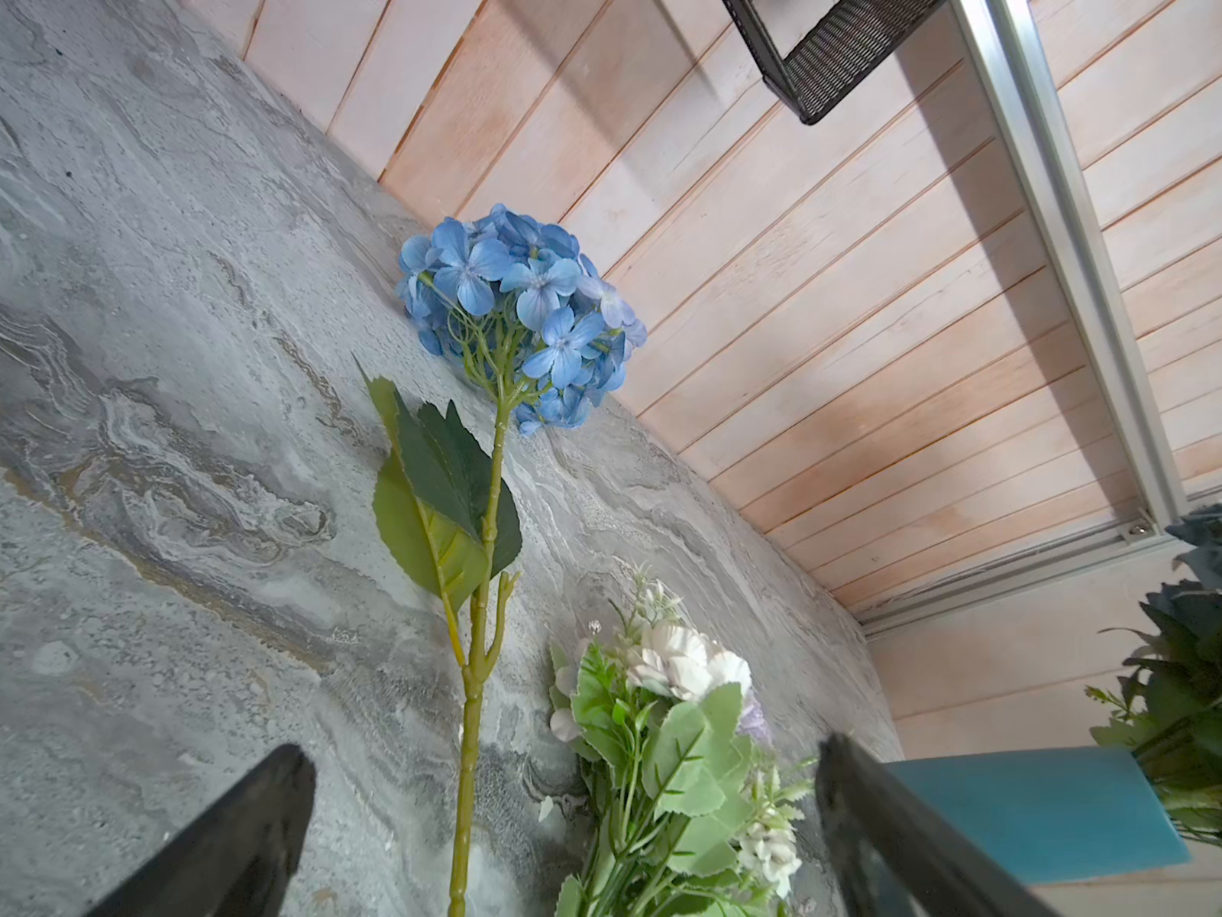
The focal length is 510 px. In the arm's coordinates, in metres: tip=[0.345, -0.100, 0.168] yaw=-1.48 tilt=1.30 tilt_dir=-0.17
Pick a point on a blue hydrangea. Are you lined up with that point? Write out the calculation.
Blue hydrangea: at (511, 303)
Spot straight below the gripper: (253, 868)
Error right in the picture ≈ 0.019 m
Error up in the picture ≈ 0.237 m
Picture right, in the arm's axes = (cos(yaw), sin(yaw)) = (cos(-1.48), sin(-1.48)) = (0.091, -0.996)
Picture up, in the arm's axes = (-sin(yaw), cos(yaw)) = (0.996, 0.091)
Move = error right × picture right + error up × picture up = 0.019 × (0.091, -0.996) + 0.237 × (0.996, 0.091) = (0.238, 0.003) m
Goal = tip + move = (0.345, -0.100) + (0.238, 0.003) = (0.583, -0.097) m
Length of the move = √(0.238² + 0.003²) = 0.238 m
Lined up (within 0.02 m)? 0.238 ≥ 0.02, so no
